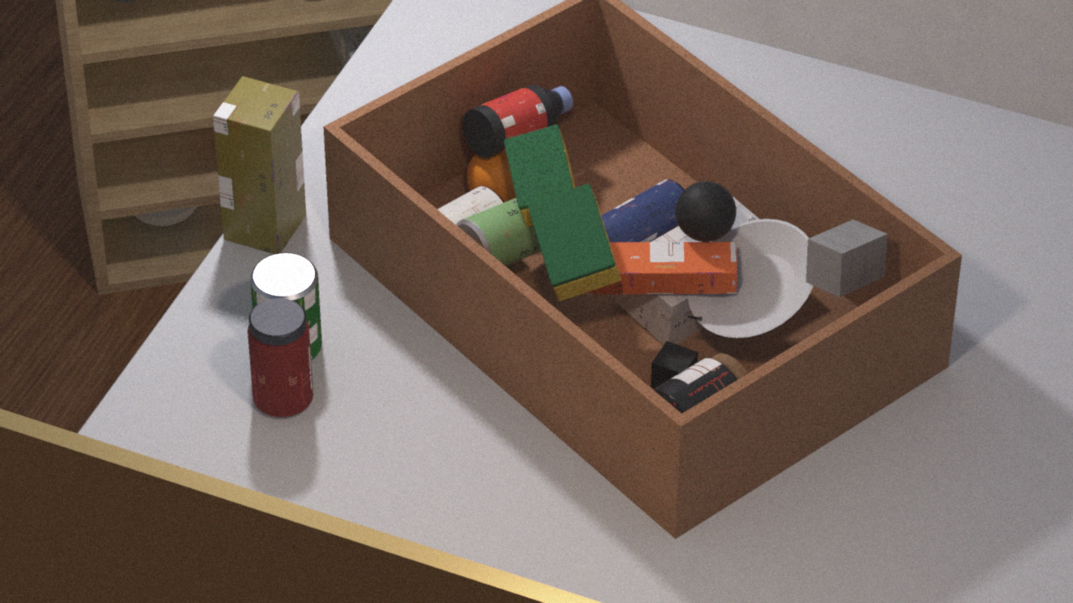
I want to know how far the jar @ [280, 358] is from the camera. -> Roughly 3.57 m.
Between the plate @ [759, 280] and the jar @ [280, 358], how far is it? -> Roughly 0.53 m.
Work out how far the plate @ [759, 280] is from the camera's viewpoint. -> Roughly 3.68 m.
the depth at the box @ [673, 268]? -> Roughly 3.65 m.
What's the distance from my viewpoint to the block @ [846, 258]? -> Roughly 3.57 m.
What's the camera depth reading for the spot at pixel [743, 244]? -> Roughly 3.70 m.
